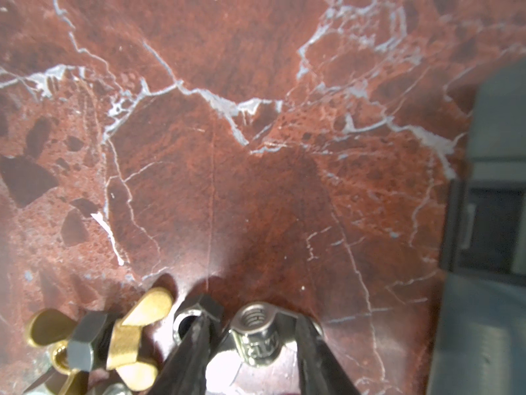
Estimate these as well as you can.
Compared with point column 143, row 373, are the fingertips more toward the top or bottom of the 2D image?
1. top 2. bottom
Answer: 1.
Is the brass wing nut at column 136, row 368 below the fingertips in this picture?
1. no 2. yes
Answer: 2.
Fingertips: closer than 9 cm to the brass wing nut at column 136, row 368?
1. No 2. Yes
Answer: 2.
